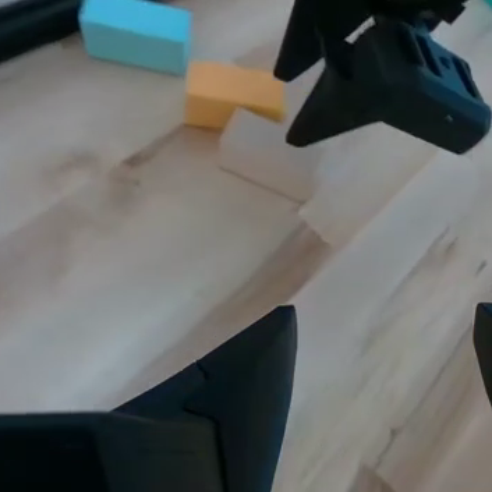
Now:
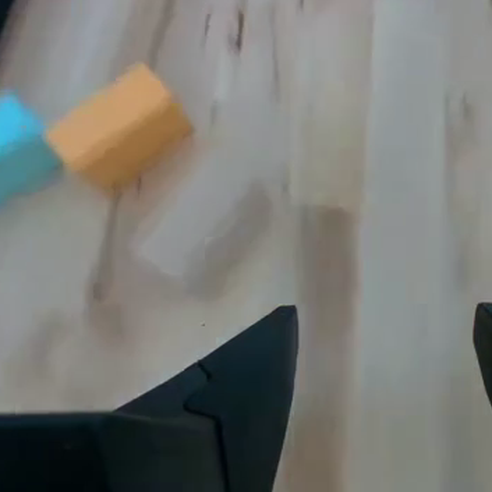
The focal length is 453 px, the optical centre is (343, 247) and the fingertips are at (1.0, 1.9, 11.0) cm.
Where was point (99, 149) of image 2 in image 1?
[211, 91]
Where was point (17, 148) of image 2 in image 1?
[165, 40]
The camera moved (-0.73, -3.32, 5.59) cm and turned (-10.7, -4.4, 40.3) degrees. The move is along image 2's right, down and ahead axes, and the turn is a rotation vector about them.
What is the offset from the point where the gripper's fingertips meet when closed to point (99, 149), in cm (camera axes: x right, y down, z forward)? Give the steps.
Match in image 1: (211, 91)
Lens distortion: small
Without the rotation = (211, 91) rotated by (10.7, 4.4, -40.3) degrees = (138, 122)
Parallax in x = 138 - 99 = 39 px
Pixels from centre = 138 - 343 = -205 px
Depth = (focal length * move right - pixels from centre * move ahead) / parallax = (453 * (-0.73) - (-205) * 5.59) / 39 = (-330.69 - (-1145.95)) / 39 = 815.26 / 39 = 20.9 cm
Right of the camera = (x - centre x) * depth / focal length = (99 - 343) * 20.9 / 453 = -11.3 cm
Down from the camera = (y - centre y) * depth / focal length = (149 - 247) * 20.9 / 453 = -4.5 cm
Offset = (right, down, depth) - fingertips = (-11.3, -4.5, 20.9) - (1.0, 1.9, 11.0) = (-12.3, -6.4, 9.9) cm
Is that point where the fingertips would close? no
